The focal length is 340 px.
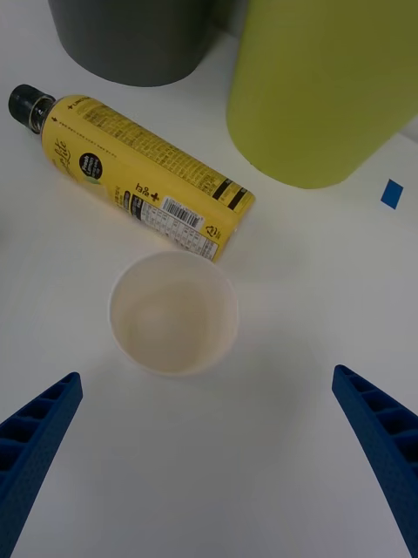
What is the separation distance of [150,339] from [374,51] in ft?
0.785

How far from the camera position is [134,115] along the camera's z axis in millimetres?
337

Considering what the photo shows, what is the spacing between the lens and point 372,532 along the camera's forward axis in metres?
0.239

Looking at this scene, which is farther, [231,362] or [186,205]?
[231,362]

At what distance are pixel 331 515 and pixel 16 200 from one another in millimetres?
337

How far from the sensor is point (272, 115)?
28.6cm

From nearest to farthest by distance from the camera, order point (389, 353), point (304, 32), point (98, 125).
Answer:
point (304, 32)
point (98, 125)
point (389, 353)

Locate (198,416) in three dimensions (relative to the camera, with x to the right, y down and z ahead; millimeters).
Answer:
(-7, 98, 244)

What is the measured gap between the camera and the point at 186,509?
221 millimetres

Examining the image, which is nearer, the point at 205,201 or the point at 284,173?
the point at 205,201

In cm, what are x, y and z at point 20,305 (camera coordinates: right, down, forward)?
(-13.6, 1.9, 24.6)

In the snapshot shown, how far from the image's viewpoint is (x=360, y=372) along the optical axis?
284 millimetres

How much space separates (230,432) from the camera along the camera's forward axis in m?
0.245

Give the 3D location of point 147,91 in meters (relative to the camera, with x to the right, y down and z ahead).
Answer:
(-0.063, -0.197, 0.353)

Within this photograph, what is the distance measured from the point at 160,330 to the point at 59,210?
5.16 inches

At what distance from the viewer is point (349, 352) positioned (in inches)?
11.38

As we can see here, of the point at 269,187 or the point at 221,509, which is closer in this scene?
the point at 221,509

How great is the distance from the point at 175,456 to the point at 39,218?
0.209 meters

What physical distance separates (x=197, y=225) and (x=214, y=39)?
299 millimetres

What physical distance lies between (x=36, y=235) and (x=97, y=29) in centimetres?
19.2

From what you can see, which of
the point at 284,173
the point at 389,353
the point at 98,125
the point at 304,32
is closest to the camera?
the point at 304,32

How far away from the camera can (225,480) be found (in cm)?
23.2

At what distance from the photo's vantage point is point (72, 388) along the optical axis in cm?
13.6
